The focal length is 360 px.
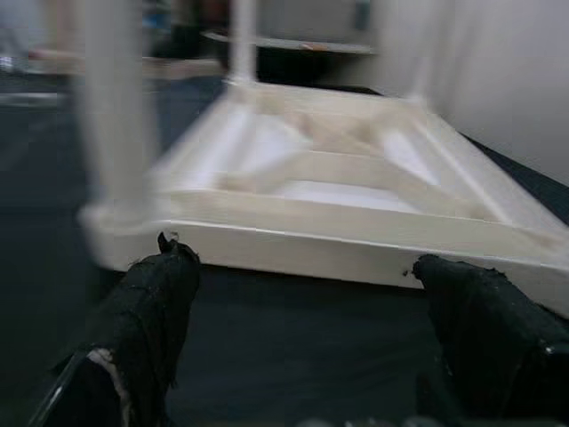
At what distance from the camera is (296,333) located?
7.91 inches

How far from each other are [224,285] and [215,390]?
73 millimetres

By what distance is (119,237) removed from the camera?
19.4 cm

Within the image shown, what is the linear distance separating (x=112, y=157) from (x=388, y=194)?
266mm

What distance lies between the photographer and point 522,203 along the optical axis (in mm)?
304

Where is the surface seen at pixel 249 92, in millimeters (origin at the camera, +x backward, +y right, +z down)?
(-597, -63, -202)

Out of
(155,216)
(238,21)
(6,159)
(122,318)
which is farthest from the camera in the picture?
(238,21)

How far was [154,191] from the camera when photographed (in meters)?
0.196

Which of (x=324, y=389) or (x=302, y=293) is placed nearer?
(x=324, y=389)

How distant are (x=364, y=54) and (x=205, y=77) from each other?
37.4 centimetres

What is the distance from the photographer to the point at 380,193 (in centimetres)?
36.4

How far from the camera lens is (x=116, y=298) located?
7.2cm

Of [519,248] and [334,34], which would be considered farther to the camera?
[334,34]

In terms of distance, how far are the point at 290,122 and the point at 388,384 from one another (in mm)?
432

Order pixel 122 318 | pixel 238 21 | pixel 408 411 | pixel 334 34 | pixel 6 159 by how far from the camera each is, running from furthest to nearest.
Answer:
pixel 334 34 → pixel 238 21 → pixel 6 159 → pixel 408 411 → pixel 122 318

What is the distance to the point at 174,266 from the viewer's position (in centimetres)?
8.8

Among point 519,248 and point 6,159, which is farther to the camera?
point 6,159

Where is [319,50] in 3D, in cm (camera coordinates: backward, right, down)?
(-80.2, 7.2, -36.5)

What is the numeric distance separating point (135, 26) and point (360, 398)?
0.641ft

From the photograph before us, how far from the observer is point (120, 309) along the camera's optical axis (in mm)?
68

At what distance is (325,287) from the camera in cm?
23.5

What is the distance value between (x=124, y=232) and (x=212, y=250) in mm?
54

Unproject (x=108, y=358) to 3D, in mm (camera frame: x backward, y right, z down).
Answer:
(-59, -29, 23)
